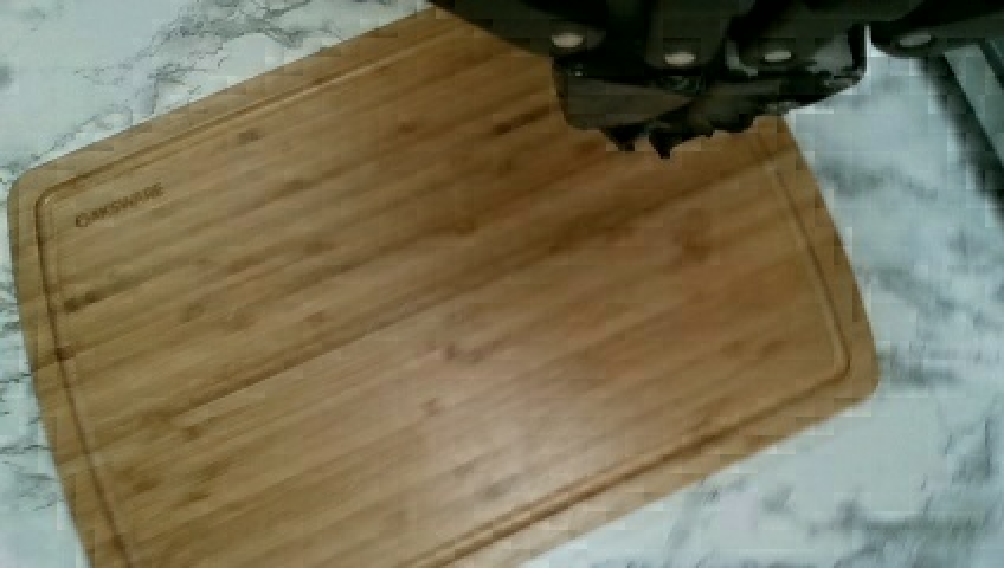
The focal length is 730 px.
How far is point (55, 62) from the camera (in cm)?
43.2
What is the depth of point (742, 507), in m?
0.39
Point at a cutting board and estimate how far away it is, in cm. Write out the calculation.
Pixel: (415, 325)
Edges: (55, 449), (800, 159)
Span in pixels = √((800 − 55)² + (449 − 159)²) = 799 px
Physical span ≈ 42.6 cm
Depth = focal length × physical span / span in pixels = 730 × 42.6 / 799 = 38.9 cm
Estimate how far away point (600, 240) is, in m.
0.40
